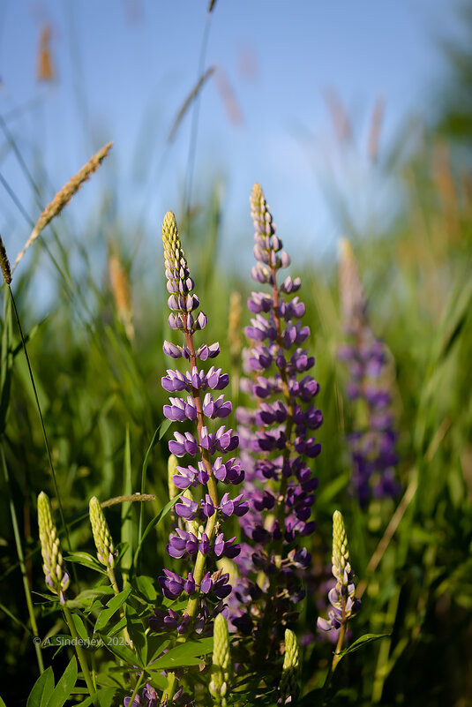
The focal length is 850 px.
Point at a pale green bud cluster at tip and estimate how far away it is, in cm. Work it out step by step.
Position in the image: (51, 549)
Edge pixels: (41, 492), (61, 603)
Span in the image = sqrt((61 - 41)^2 + (603 - 492)^2) = 113 px
Real span ≈ 7.8 cm
Depth = focal length * real span / span in the image = 850 * 7.8 / 113 = 58.7 cm
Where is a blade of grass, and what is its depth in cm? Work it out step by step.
Position in the image: (126, 510)
Edge pixels: (124, 584), (126, 425)
Span in the image = sqrt((126 - 124)^2 + (584 - 425)^2) = 159 px
Real span ≈ 13.8 cm
Depth = focal length * real span / span in the image = 850 * 13.8 / 159 = 73.8 cm
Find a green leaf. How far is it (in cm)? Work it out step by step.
Position in the image: (155, 523)
Edge pixels: (133, 563), (176, 496)
Span in the image = sqrt((176 - 133)^2 + (563 - 496)^2) = 80 px
Real span ≈ 5.9 cm
Depth = focal length * real span / span in the image = 850 * 5.9 / 80 = 62.7 cm
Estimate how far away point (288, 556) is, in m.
0.71
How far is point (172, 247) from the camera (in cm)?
61.7
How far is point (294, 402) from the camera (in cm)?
74.5
